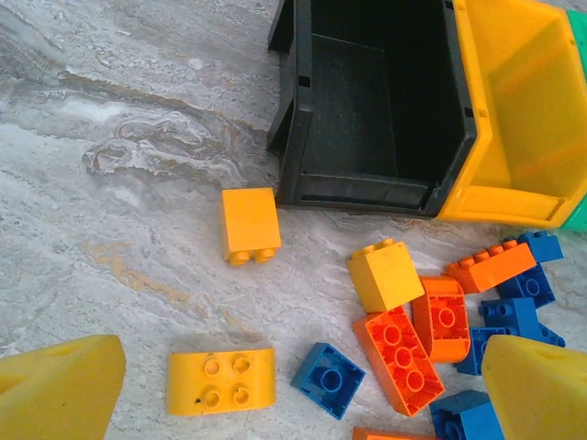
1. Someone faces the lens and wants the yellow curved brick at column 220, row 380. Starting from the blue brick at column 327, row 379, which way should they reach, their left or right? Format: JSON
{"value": "right"}
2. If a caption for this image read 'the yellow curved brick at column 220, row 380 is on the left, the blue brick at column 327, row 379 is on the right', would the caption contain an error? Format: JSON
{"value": "no"}
